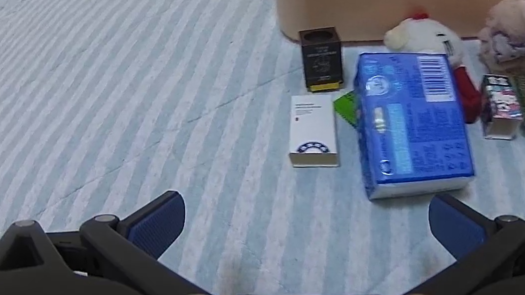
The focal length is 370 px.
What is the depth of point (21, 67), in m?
0.336
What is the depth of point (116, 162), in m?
0.249
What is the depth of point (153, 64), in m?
0.334
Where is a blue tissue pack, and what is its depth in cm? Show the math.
Position in the image: (411, 126)
Opposite edges: (357, 127), (463, 115)
Apparent size = √((463 − 357)² + (127 − 115)²) = 107 px
Real size ≈ 6.9 cm
Depth = focal length × real size ÷ apparent size = 370 × 6.9 ÷ 107 = 23.9 cm
